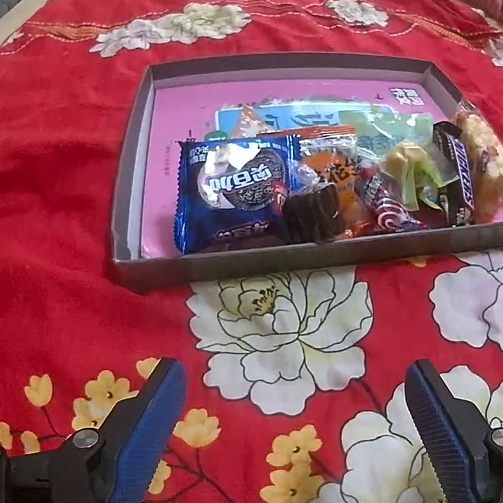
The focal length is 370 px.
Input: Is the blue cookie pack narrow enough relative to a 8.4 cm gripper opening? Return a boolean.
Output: true
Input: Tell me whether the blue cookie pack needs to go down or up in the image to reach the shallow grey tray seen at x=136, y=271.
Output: down
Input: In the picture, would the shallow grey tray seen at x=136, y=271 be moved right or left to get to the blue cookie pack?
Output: right
